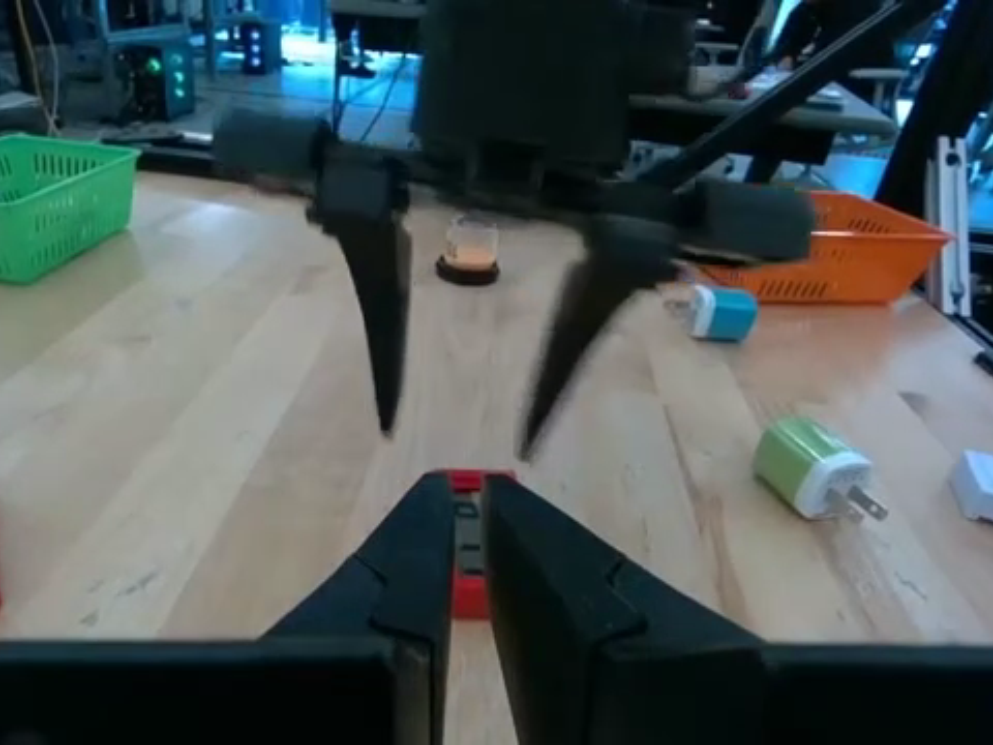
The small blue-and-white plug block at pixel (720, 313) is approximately 40 millimetres in width.
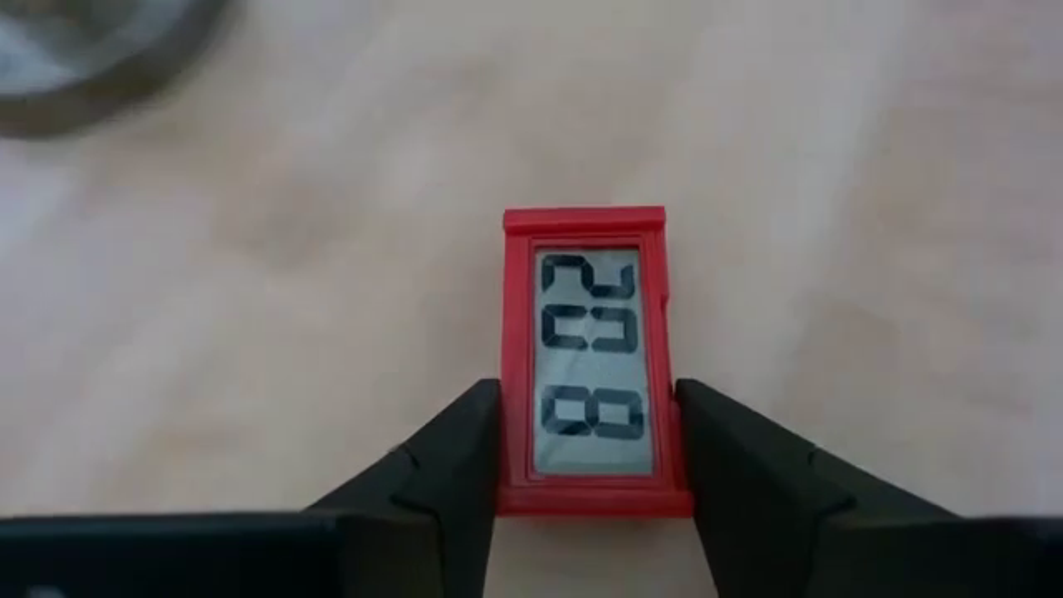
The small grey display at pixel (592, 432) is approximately 19 millimetres in width.
